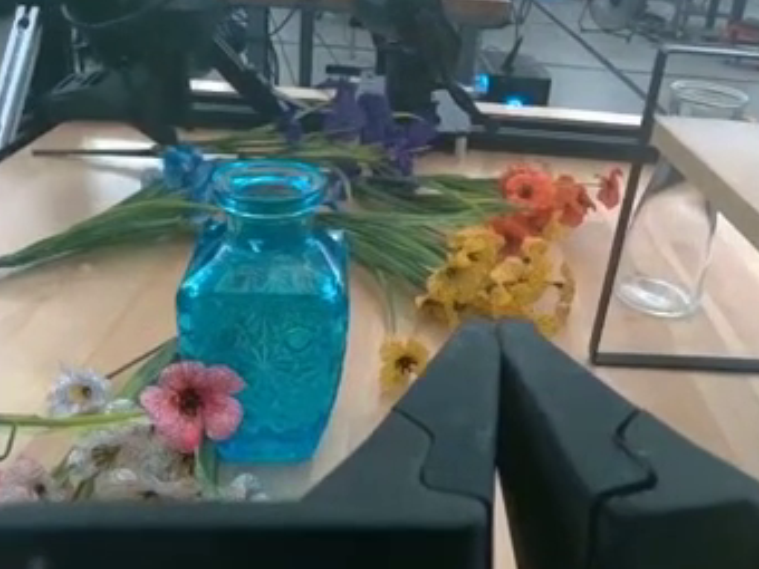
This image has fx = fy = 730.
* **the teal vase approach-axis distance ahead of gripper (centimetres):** 15.5
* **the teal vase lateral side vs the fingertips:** left
